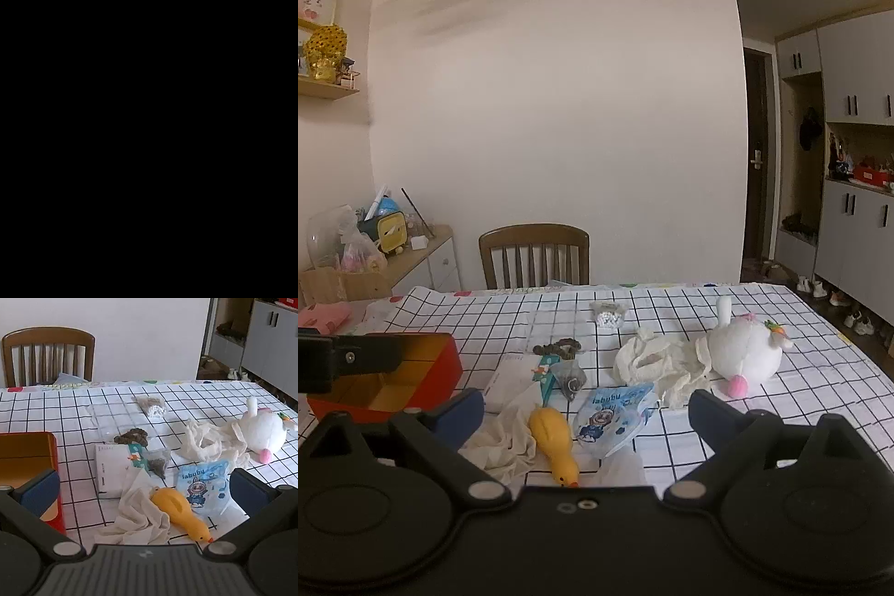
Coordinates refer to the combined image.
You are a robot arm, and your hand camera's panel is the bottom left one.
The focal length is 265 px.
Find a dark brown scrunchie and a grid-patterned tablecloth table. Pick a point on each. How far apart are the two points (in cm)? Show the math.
Dark brown scrunchie: at (130, 436), depth ≈ 50.6 cm
Grid-patterned tablecloth table: at (41, 415), depth ≈ 55.2 cm
Offset across the image ≈ 20.4 cm
Depth offset = 55.2 − 50.6 = 4.6 cm
Total distance = √(offset across the image² + depth offset²) = √(20.4² + 4.6²) = 20.9 cm
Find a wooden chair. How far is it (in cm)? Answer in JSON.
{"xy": [48, 356], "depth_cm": 121.8}
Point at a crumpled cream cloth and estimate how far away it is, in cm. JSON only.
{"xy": [137, 518], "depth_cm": 33.8}
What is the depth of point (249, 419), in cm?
51.1
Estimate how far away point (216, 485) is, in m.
0.392
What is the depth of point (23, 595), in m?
0.038
